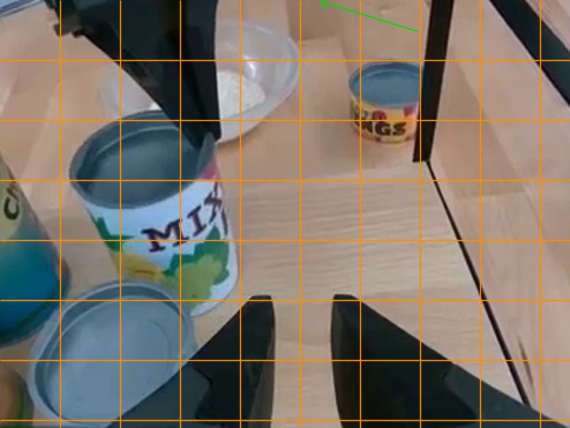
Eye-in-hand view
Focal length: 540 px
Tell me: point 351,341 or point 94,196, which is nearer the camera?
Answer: point 351,341
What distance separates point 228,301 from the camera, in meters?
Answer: around 0.281 meters
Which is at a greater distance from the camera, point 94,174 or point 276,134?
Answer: point 276,134
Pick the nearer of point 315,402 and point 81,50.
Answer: point 315,402
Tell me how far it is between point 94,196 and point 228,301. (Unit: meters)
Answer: around 0.091 meters
